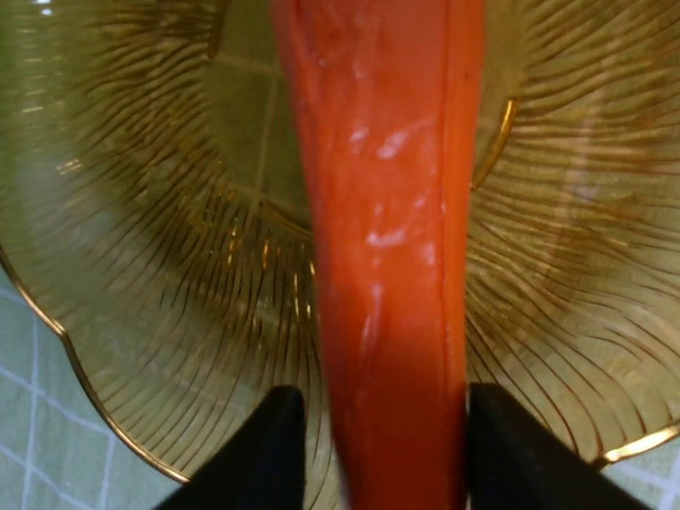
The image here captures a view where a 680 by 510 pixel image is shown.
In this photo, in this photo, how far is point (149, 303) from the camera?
218 mm

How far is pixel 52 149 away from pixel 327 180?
145mm

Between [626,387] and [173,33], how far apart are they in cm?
17.2

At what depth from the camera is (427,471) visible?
110 mm

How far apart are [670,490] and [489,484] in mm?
92

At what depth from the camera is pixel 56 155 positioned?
219mm

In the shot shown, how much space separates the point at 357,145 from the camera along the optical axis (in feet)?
0.35

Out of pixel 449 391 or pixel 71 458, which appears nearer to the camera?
pixel 449 391

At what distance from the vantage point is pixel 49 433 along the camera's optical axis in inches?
11.04

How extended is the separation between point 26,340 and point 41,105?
10.9cm

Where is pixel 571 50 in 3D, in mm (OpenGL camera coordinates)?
(57, 50, -157)

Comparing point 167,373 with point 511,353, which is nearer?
point 511,353

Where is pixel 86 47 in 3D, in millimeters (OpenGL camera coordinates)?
(-83, 68, -215)

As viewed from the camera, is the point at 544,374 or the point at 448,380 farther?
the point at 544,374

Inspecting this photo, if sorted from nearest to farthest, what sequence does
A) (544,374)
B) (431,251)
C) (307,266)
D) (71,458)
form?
(431,251)
(544,374)
(307,266)
(71,458)

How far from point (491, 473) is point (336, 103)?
63mm

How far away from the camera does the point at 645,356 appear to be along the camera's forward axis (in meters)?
0.14

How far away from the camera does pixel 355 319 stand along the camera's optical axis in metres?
0.11

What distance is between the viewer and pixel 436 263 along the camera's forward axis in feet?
0.35

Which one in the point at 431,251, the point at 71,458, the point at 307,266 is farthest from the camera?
the point at 71,458

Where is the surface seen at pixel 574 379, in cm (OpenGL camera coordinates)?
(5.6, -3.0, -15.0)

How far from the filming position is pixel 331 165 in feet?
0.35

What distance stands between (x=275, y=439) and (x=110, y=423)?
4.96 inches
